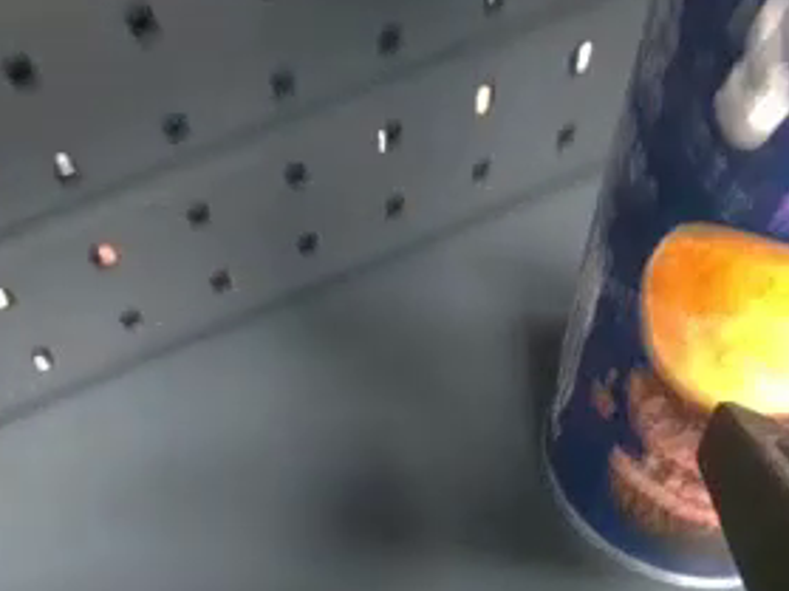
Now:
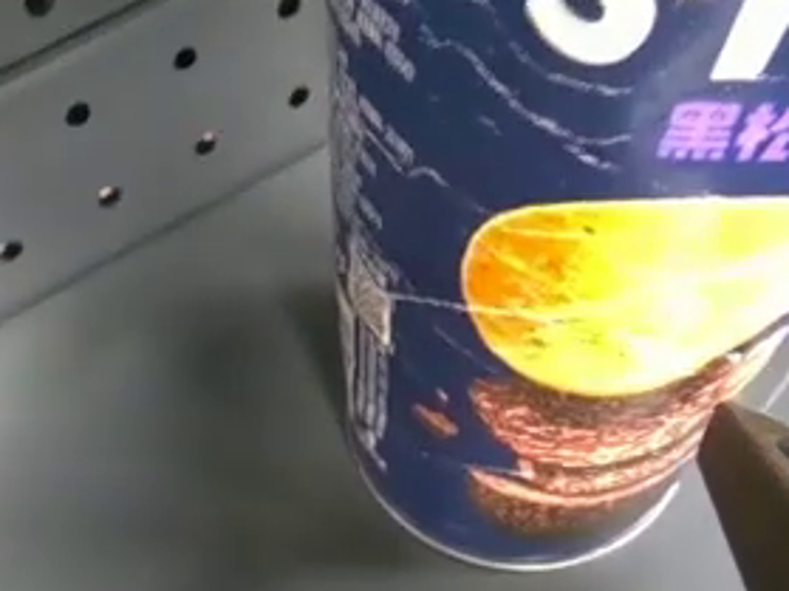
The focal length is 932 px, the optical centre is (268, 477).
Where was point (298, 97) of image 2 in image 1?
[565, 135]
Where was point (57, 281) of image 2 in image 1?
[335, 273]
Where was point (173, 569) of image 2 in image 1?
[425, 521]
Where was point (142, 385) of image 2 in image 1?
[404, 367]
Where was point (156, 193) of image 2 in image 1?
[432, 206]
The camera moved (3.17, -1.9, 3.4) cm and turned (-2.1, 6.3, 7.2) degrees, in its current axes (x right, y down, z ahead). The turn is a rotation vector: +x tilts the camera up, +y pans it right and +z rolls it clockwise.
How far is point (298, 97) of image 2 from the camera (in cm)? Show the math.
Match in image 1: (565, 135)
Lens distortion: small
With the camera's turn undone = (565, 135) rotated by (2.1, -6.3, -7.2) degrees = (413, 77)
Parallax in x = 413 - 298 = 115 px
Pixels from centre = 413 - 268 = 145 px
Depth = (focal length * move right - pixels from centre * move ahead) / parallax = (932 * 3.17 - 145 * 3.4) / 115 = (2954.44 - 493) / 115 = 2461.44 / 115 = 21.4 cm
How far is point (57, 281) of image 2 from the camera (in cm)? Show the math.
Match in image 1: (335, 273)
Lens distortion: small
With the camera's turn undone = (335, 273) rotated by (2.1, -6.3, -7.2) degrees = (204, 237)
Parallax in x = 204 - 57 = 147 px
Pixels from centre = 204 - 268 = -64 px
Depth = (focal length * move right - pixels from centre * move ahead) / parallax = (932 * 3.17 - (-64) * 3.4) / 147 = (2954.44 - (-217.6)) / 147 = 3172.04 / 147 = 21.6 cm
